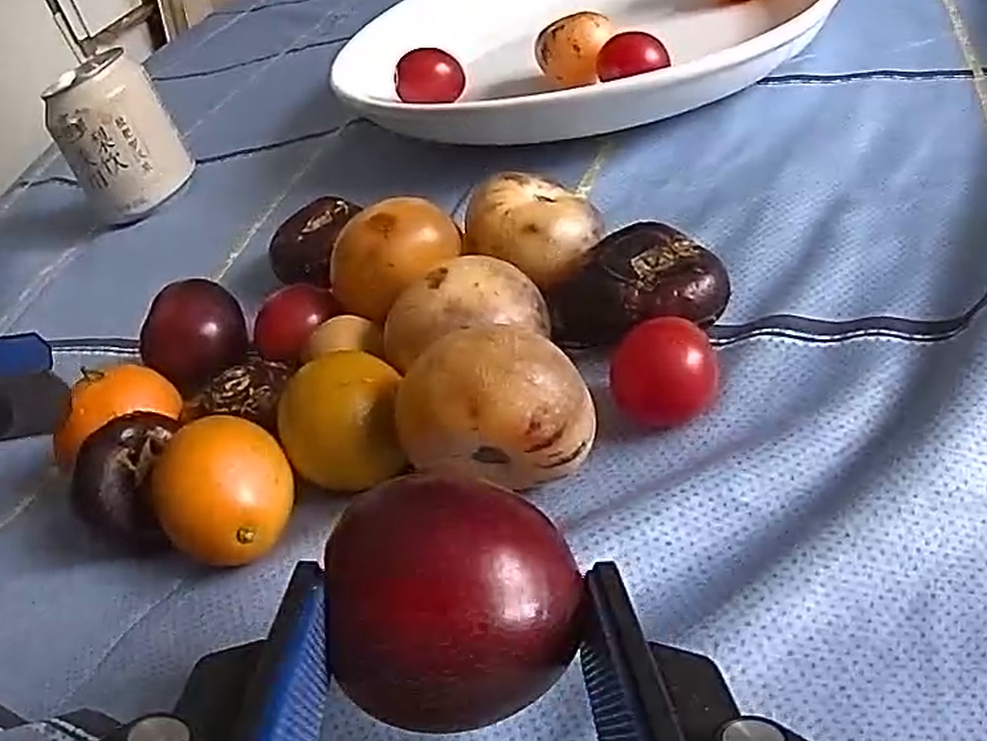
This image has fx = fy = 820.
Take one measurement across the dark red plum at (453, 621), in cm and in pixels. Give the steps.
Real size ≈ 3.8 cm
Endpoints: (453, 479), (453, 732)
Size in the image = 732 - 479 = 253 px
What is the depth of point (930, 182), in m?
0.239
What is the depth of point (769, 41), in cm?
27.3
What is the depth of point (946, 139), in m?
0.251
